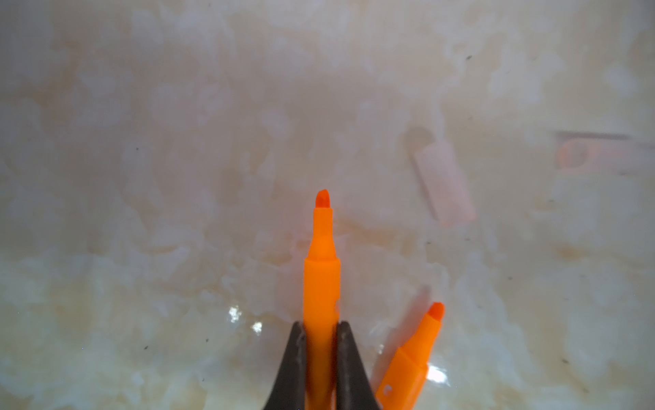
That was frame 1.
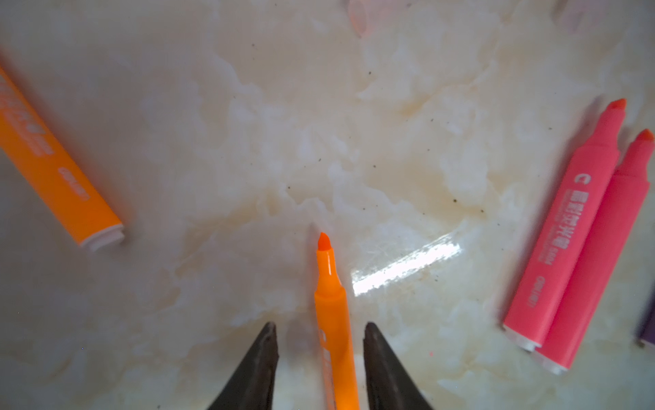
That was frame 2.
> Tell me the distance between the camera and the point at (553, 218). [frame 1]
Relative to the camera, the point at (553, 218) sits at a depth of 0.113 m.
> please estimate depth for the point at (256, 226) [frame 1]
Measured from the camera, the point at (256, 226) is 0.113 m away.
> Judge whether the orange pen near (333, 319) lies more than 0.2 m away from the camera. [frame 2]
No.
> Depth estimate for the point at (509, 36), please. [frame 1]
The z-distance from the camera to the point at (509, 36) is 0.117 m.
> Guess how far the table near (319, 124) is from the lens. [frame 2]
The camera's distance to the table near (319, 124) comes out to 0.109 m.
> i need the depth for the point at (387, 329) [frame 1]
The z-distance from the camera to the point at (387, 329) is 0.111 m.
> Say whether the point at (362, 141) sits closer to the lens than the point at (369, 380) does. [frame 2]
No.
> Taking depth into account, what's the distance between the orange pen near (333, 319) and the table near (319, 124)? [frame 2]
A straight line from the orange pen near (333, 319) to the table near (319, 124) would be 0.084 m long.
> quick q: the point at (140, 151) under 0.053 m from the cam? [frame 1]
No.
